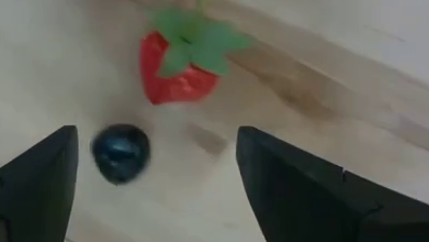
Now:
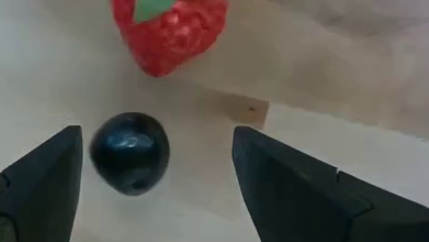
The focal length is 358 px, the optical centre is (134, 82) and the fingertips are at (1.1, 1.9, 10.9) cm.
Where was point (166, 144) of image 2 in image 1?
[149, 153]
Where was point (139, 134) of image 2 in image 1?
[130, 143]
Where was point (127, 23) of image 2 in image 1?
[151, 73]
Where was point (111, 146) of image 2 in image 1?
[107, 147]
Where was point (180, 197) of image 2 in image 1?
[153, 193]
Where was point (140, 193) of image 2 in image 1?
[124, 185]
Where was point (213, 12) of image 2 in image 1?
[210, 83]
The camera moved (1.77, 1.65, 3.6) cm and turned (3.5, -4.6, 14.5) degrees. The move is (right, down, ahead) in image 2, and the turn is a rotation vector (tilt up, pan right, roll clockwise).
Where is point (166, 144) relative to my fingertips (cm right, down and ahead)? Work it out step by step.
In image 1: (149, 153)
Lens distortion: small
With the camera's turn undone = (149, 153) rotated by (-3.5, 4.6, -14.5) degrees = (199, 167)
Disparity in x = 199 - 166 = 33 px
Pixels from centre = 199 - 134 = 65 px
Depth = (focal length * move right - pixels from centre * move ahead) / disparity = (358 * 1.77 - 65 * 3.6) / 33 = (633.66 - 234) / 33 = 399.66 / 33 = 12.1 cm
Right of the camera = (x - centre x) * depth / focal length = (166 - 134) * 12.1 / 358 = 1.1 cm
Down from the camera = (y - centre y) * depth / focal length = (144 - 82) * 12.1 / 358 = 2.1 cm
Offset = (right, down, depth) - fingertips = (1.1, 2.1, 12.1) - (1.1, 1.9, 10.9) = (0.0, 0.2, 1.2) cm
Between the fingers? maybe
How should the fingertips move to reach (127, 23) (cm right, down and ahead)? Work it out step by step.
In image 1: (151, 73)
Lens distortion: small
With the camera's turn undone = (151, 73) rotated by (-3.5, 4.6, -14.5) degrees = (180, 87)
Disparity in y = 87 - 23 = 64 px
Pixels from centre = 87 - 82 = 5 px
Depth = (focal length * move down - pixels from centre * move ahead) / disparity = (358 * 1.65 - 5 * 3.6) / 64 = (590.7 - 18) / 64 = 572.7 / 64 = 8.9 cm
Right of the camera = (x - centre x) * depth / focal length = (127 - 134) * 8.9 / 358 = -0.2 cm
Down from the camera = (y - centre y) * depth / focal length = (23 - 82) * 8.9 / 358 = -1.5 cm
Offset = (right, down, depth) - fingertips = (-0.2, -1.5, 8.9) - (1.1, 1.9, 10.9) = (-1.3, -3.4, -2.0) cm
Between the fingers? no
